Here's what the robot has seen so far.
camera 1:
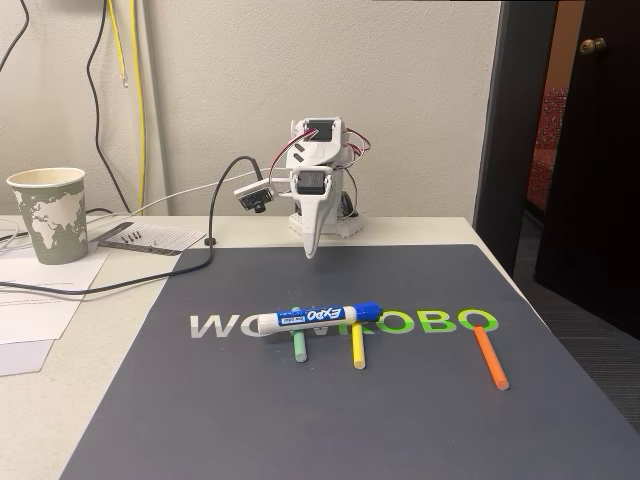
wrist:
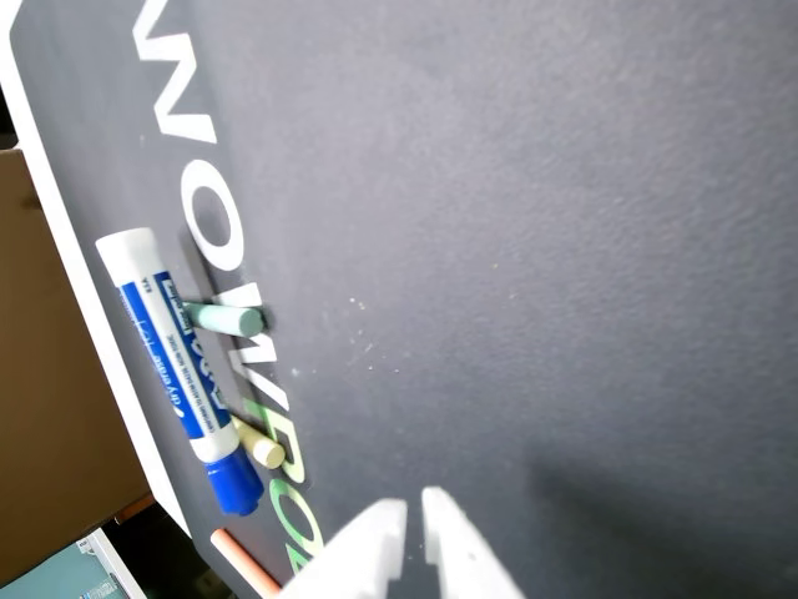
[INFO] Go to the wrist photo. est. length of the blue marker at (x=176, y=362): 11.7 cm
